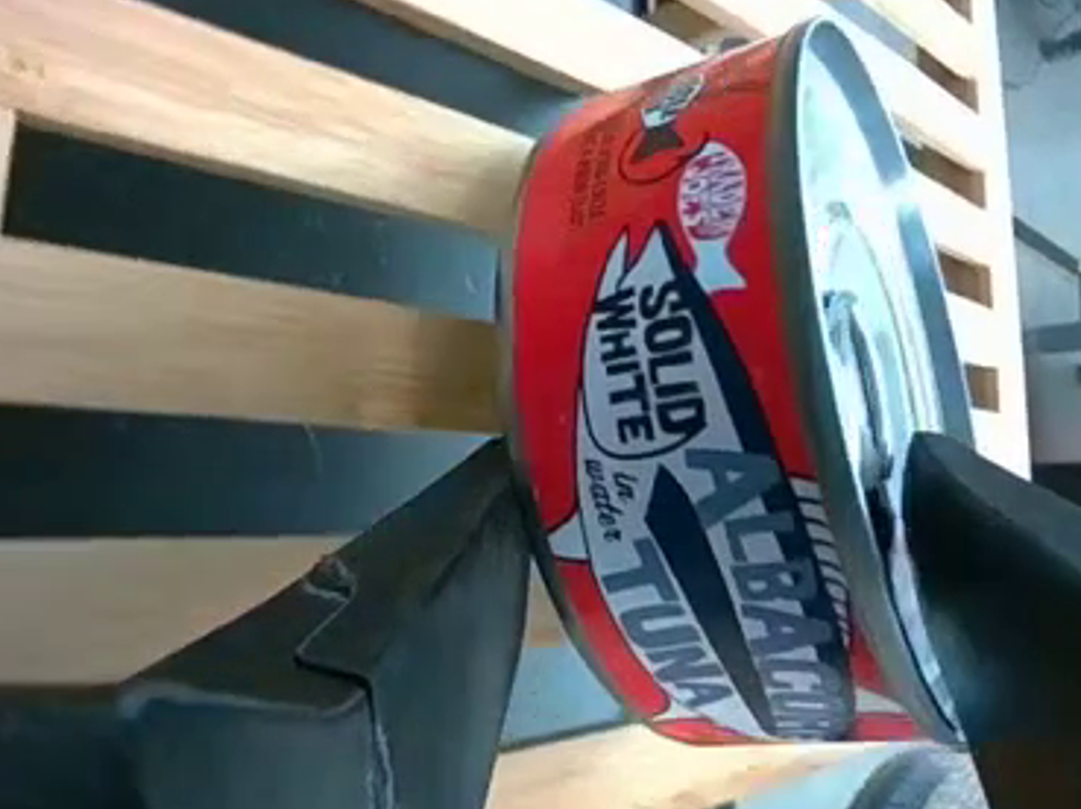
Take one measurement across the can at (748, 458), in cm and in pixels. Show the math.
True size ≈ 7.3 cm
Edge pixels: (659, 81), (815, 740)
Apparent size = √((815 - 659)² + (740 - 81)²) = 677 px
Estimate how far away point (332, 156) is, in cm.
11.3
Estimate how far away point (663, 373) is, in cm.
9.2
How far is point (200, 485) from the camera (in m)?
0.105
